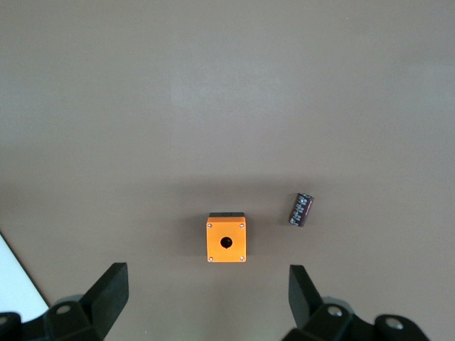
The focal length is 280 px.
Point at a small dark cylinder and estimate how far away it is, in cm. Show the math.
Location: (301, 209)
Edge pixels: (294, 225), (306, 195)
Apparent size = √((306 − 294)² + (225 − 195)²) = 32 px
Actual size ≈ 6.3 cm
Depth = focal length × actual size ÷ apparent size = 280 × 6.3 ÷ 32 = 55.1 cm
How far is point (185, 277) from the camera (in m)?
0.58
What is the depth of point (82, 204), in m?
0.56
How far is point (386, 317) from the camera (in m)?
0.10
